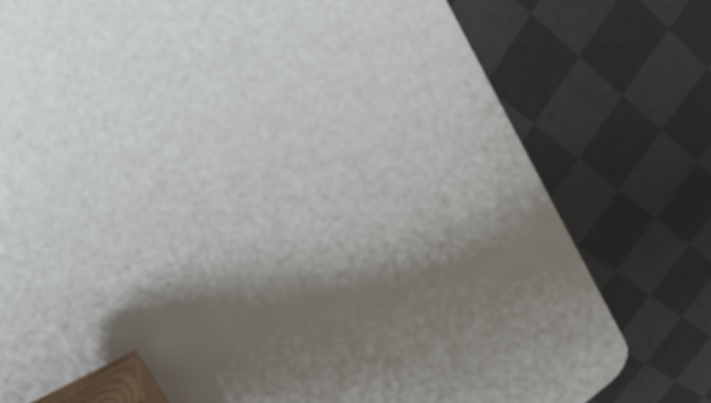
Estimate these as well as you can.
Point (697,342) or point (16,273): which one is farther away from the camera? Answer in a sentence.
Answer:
Out of point (697,342) and point (16,273), the one further from the camera is point (697,342).
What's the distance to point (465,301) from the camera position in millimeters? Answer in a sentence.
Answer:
The camera's distance to point (465,301) comes out to 193 mm.
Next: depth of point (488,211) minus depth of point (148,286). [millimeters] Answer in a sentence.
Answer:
The depth of point (488,211) exceeds that of point (148,286) by 39 mm.
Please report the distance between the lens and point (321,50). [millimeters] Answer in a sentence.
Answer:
From the lens, point (321,50) is about 149 mm away.
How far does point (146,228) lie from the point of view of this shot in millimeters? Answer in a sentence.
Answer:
The photo places point (146,228) at a depth of 143 mm.
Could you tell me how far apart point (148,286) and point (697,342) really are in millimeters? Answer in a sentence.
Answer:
The distance of point (148,286) from point (697,342) is about 215 mm.
